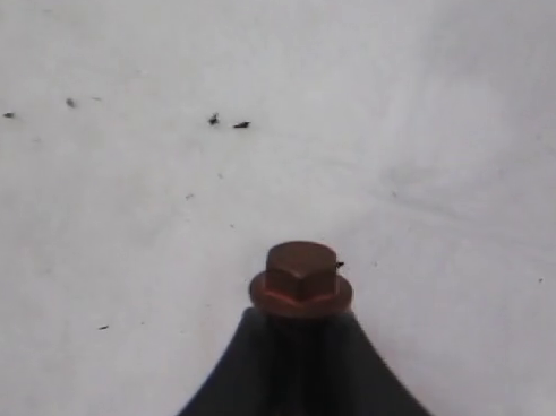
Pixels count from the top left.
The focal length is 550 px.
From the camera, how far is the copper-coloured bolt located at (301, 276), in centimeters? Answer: ~9.7 cm.
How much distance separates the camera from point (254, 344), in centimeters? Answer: ~9.2 cm.
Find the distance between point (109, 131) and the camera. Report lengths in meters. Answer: ~0.186 m.
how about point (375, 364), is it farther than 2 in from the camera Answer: Yes.
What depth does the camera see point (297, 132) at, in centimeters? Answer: ~18.5 cm.
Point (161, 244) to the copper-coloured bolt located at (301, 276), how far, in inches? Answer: ~4.0 in.
